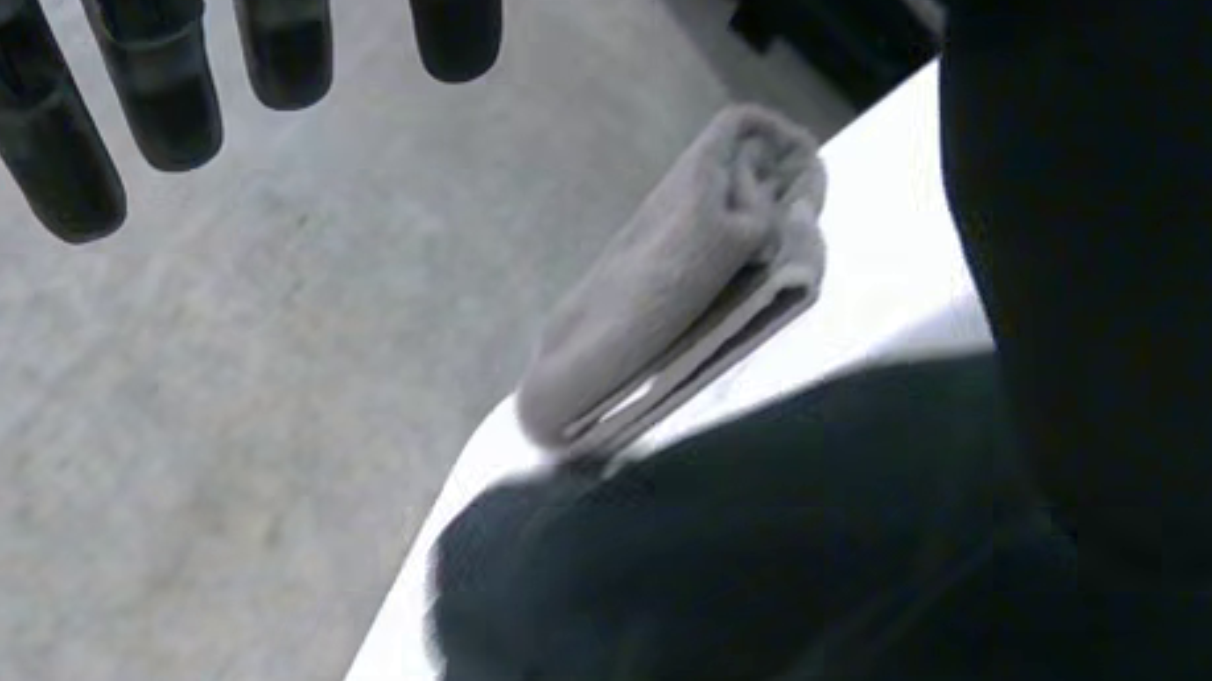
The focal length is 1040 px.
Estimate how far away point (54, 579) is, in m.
0.71
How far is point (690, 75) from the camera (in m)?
1.55
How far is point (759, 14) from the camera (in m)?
1.69
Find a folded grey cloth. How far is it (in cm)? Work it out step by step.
Position in the image: (685, 283)
Endpoints: (557, 455), (814, 147)
Span in the image = √((814 − 557)² + (455 − 147)²) = 401 px
Real span ≈ 23.9 cm
Depth = focal length × real span ÷ span in the image = 1040 × 23.9 ÷ 401 = 62.0 cm
